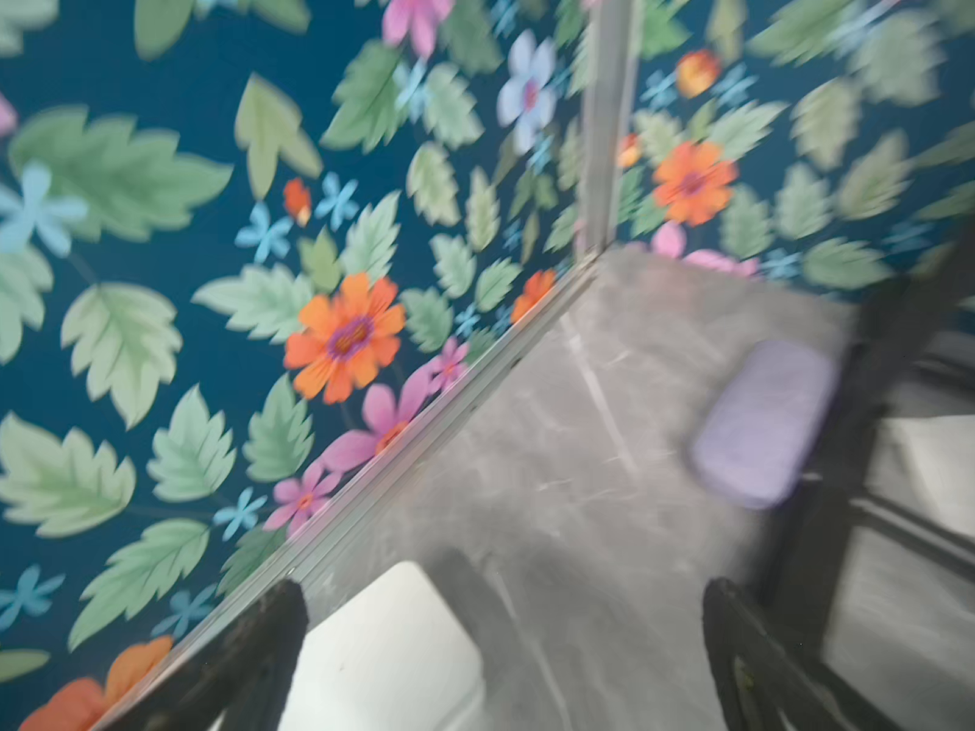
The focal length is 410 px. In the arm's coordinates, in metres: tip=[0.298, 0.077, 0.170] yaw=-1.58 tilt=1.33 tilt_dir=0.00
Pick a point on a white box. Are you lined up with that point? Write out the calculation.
White box: pixel (387, 653)
Going straight down, the gripper lands: below the picture
Offset right in the picture ~ -0.057 m
Offset up in the picture ~ 0.021 m
Picture right, in the arm's axes = (cos(yaw), sin(yaw)) = (cos(-1.58), sin(-1.58)) = (-0.009, -1.000)
Picture up, in the arm's axes = (-sin(yaw), cos(yaw)) = (1.000, -0.009)
Move = offset right * picture right + offset up * picture up = -0.057 * (-0.009, -1.000) + 0.021 * (1.000, -0.009) = (0.022, 0.057) m
Target = tip + move = (0.298, 0.077) + (0.022, 0.057) = (0.320, 0.134) m
Length of the move = sqrt(0.022**2 + 0.057**2) = 0.061 m
Lined up (within 0.02 m)? 0.061 >= 0.02, so no
